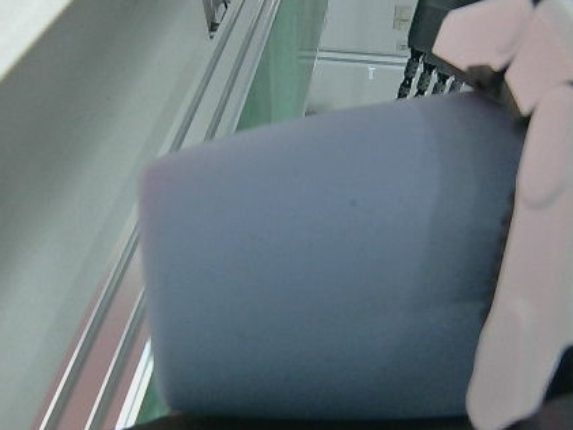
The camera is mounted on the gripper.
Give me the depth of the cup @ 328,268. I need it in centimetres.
11.2cm
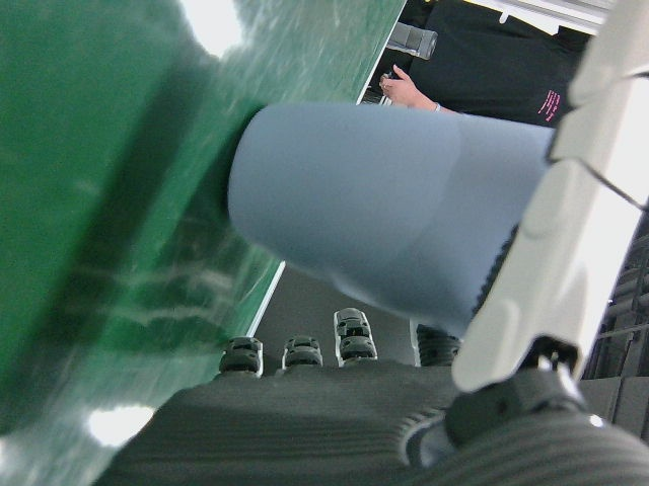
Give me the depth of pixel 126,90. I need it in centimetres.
8.7cm
